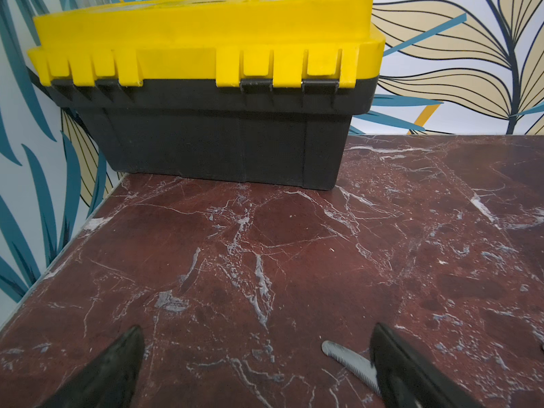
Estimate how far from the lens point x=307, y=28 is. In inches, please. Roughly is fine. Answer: ~7 inches
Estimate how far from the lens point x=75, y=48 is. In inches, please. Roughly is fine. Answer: ~8 inches
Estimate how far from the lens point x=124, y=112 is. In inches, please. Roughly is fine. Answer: ~10 inches
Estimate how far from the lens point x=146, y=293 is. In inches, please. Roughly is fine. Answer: ~8 inches
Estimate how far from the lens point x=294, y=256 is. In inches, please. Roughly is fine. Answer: ~9 inches
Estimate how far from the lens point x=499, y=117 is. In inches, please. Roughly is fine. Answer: ~16 inches
